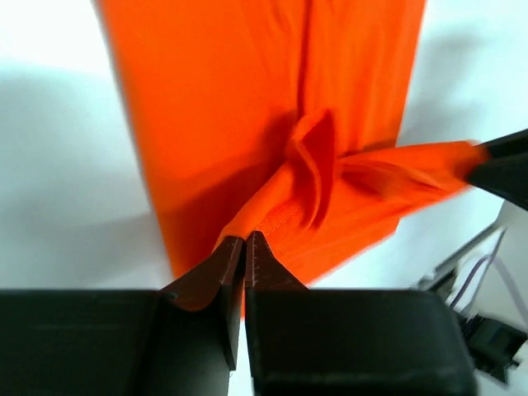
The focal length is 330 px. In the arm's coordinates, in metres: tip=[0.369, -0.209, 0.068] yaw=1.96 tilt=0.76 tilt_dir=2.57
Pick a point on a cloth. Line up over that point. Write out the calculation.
Cloth: pixel (266, 103)
Going straight down, the gripper lands at: (195, 199)
Offset right in the image ≈ 0.050 m
Offset up in the image ≈ 0.048 m
Image right, in the arm's axes = (cos(yaw), sin(yaw)) = (cos(1.96), sin(1.96)) = (-0.379, 0.925)
Image up, in the arm's axes = (-sin(yaw), cos(yaw)) = (-0.925, -0.379)
Move = offset right × image right + offset up × image up = 0.050 × (-0.379, 0.925) + 0.048 × (-0.925, -0.379) = (-0.063, 0.028) m
Goal = tip + move = (0.369, -0.209) + (-0.063, 0.028) = (0.306, -0.181) m
Distance to move = √((-0.063)² + 0.028²) = 0.069 m
Lined up before moving (within 0.02 m)? 0.069 ≥ 0.02, so no
